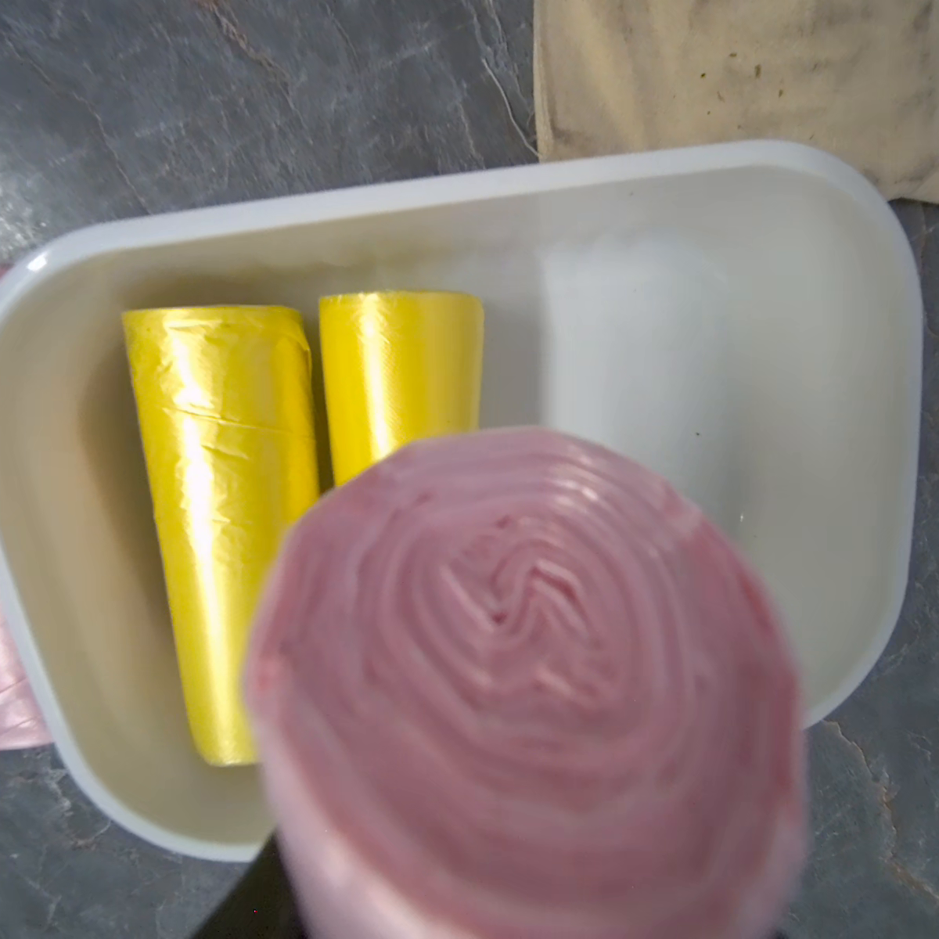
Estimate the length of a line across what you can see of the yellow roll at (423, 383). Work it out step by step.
Actual size ≈ 4.5 cm
Edge pixels: (326, 390), (480, 379)
Size in the image = √((480 − 326)² + (390 − 379)²) = 154 px
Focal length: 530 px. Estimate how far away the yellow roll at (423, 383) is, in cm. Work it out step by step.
Depth = focal length × actual size / size in the image = 530 × 4.5 / 154 = 15.5 cm
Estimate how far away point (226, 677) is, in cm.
15.2
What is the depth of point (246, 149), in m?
0.17
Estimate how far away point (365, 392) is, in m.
0.15
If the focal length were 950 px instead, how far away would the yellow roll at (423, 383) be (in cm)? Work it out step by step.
Depth = focal length × actual size / size in the image = 950 × 4.5 / 154 = 27.8 cm
